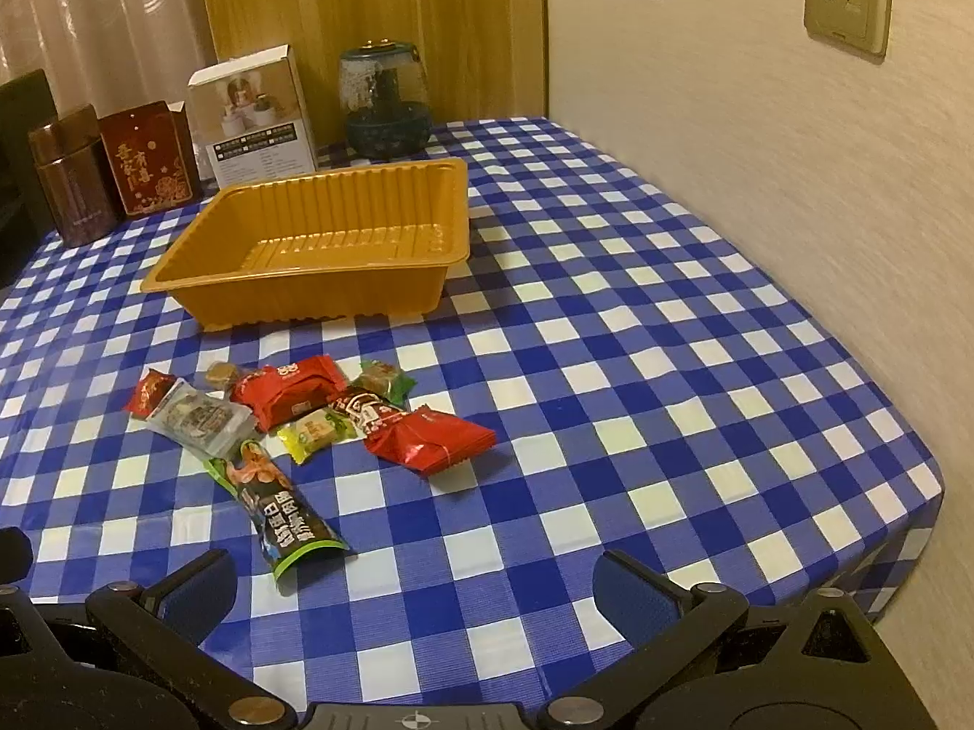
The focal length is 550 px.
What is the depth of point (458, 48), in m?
0.693
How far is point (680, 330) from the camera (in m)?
0.393
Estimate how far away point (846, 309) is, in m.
0.347
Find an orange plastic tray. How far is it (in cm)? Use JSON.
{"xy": [362, 241], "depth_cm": 53.8}
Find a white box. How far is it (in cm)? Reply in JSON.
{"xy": [244, 106], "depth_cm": 57.7}
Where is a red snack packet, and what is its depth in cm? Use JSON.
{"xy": [277, 395], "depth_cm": 35.8}
